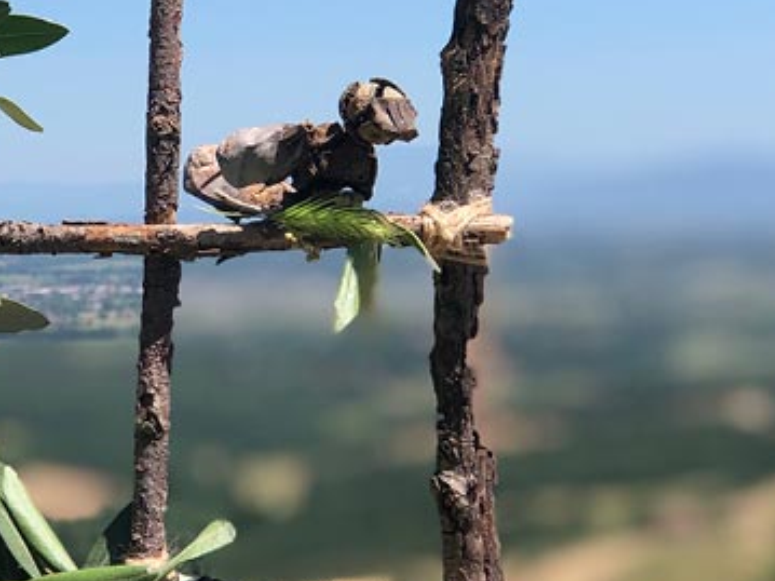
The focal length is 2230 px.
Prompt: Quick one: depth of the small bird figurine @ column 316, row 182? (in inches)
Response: 19.9 in

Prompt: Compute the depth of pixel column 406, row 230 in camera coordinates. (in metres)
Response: 0.493 m

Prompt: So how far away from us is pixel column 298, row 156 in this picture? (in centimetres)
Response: 50.5 cm

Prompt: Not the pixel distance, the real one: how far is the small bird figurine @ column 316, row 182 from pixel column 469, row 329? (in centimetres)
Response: 4.8 cm

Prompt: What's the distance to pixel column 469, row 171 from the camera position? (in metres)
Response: 0.503 m

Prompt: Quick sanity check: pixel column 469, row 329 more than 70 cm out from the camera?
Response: no

